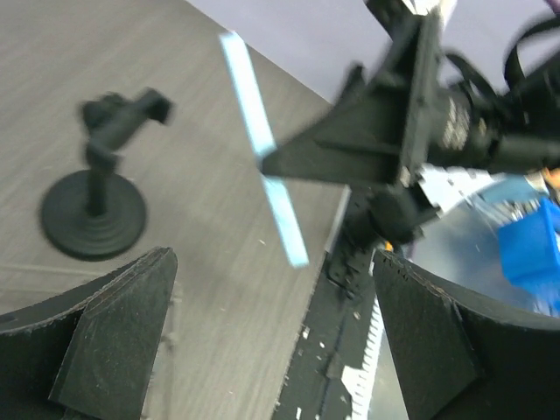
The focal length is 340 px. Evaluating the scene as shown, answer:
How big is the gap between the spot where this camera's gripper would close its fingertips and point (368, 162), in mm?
90

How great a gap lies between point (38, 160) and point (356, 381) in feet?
1.601

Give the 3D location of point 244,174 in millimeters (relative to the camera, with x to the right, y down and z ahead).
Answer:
(-55, -57, 524)

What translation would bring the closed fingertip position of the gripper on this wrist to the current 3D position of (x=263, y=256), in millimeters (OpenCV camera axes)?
(-20, 45, 332)

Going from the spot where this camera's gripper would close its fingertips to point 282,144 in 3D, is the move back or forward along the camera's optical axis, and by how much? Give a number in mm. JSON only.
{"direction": "forward", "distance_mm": 51}

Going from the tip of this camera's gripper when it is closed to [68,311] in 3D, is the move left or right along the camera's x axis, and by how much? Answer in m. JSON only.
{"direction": "left", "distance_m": 0.045}

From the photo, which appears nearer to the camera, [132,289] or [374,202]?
[132,289]

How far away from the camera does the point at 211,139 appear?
0.523 m

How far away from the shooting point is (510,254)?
2.324ft

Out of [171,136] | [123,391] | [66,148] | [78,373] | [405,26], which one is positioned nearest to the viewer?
[78,373]

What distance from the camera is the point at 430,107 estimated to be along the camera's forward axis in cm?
19.9

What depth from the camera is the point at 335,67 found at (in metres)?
0.680

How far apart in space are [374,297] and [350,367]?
4.57 inches

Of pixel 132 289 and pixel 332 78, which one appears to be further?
pixel 332 78

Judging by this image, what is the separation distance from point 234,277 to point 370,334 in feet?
0.726

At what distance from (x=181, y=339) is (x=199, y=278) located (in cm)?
7.5

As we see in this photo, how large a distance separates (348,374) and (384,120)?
0.379 meters

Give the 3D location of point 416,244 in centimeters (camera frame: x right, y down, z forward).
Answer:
(24.7, 6.0, 62.5)

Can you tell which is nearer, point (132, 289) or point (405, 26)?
point (132, 289)

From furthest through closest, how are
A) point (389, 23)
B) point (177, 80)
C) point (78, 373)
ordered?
point (177, 80) → point (389, 23) → point (78, 373)

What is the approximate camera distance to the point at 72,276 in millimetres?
367

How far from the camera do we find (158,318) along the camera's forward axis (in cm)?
12.8

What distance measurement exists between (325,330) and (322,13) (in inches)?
20.87

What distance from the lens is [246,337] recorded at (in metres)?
0.423

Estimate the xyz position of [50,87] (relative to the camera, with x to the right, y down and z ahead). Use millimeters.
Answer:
(-299, -161, 441)

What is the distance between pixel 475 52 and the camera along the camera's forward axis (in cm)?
58.5

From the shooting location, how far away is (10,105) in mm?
410
